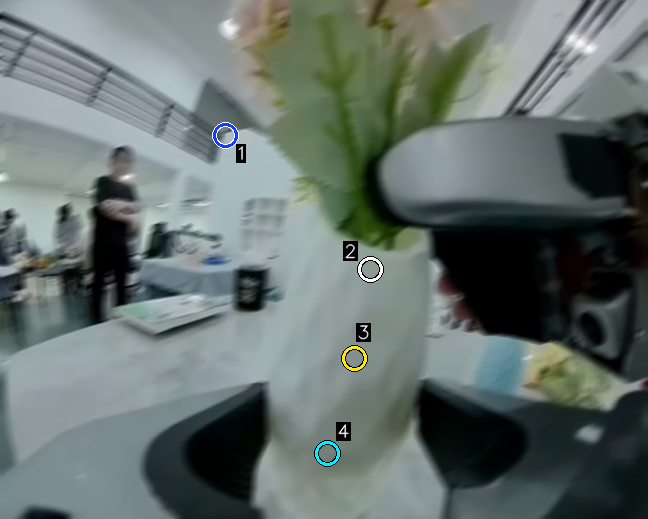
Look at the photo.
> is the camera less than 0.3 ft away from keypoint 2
Yep
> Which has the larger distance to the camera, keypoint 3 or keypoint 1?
Keypoint 1
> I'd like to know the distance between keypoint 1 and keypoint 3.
19.6 ft
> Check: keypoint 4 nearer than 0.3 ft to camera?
Yep
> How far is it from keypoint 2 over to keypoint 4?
0.2 ft
